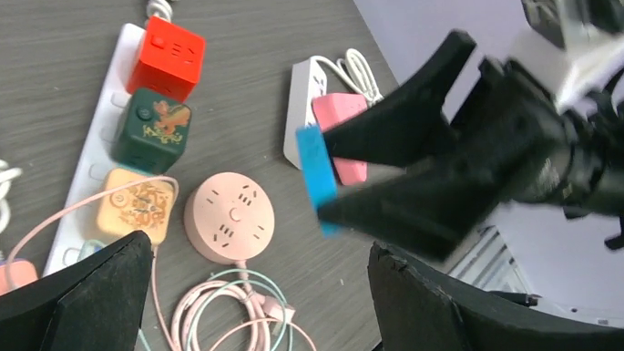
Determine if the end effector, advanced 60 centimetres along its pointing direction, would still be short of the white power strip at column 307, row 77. No
